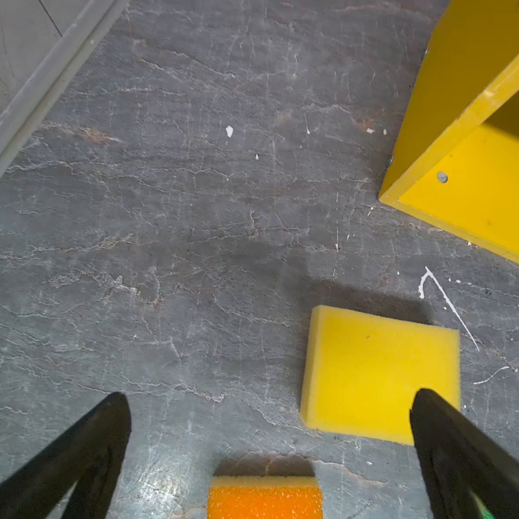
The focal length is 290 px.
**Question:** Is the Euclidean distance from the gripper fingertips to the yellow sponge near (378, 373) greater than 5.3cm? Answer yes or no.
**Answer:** yes

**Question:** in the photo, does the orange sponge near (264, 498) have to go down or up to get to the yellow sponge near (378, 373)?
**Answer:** up

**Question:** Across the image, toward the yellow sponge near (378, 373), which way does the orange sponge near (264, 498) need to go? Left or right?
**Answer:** right

